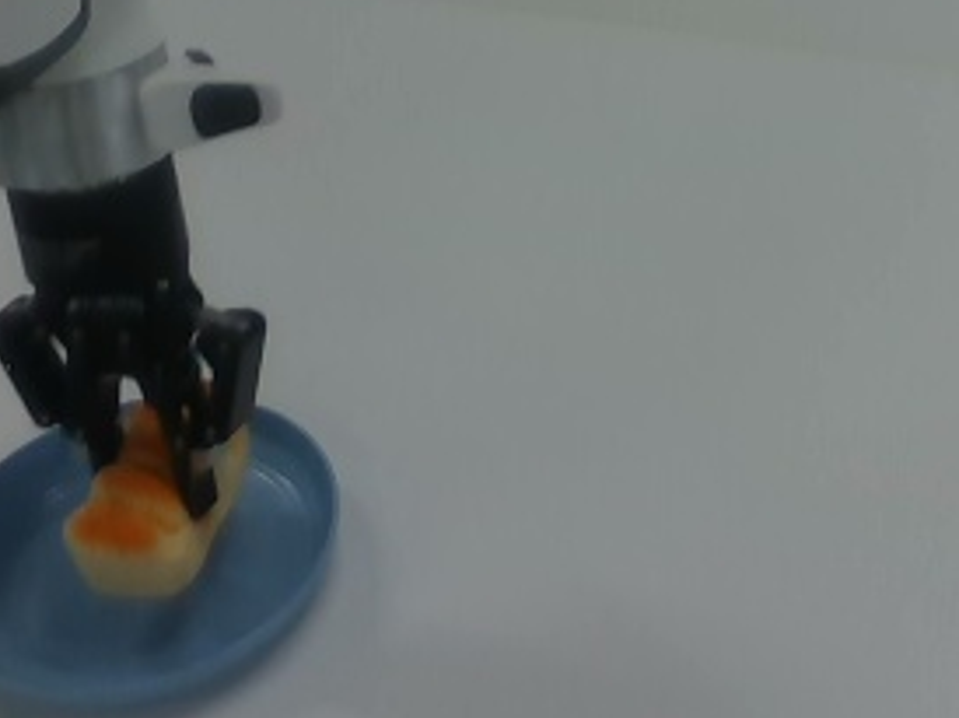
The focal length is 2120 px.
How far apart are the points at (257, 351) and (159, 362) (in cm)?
4.4
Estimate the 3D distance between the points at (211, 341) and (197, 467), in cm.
6.8
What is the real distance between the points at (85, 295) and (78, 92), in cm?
9.5
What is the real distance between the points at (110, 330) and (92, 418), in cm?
5.1
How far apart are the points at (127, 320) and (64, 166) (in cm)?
9.2
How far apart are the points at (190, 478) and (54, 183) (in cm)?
16.3
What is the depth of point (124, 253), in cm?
92.5
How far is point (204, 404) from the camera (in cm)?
98.2
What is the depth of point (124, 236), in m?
0.92
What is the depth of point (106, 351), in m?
0.97
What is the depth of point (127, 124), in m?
0.91
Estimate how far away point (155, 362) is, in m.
0.95
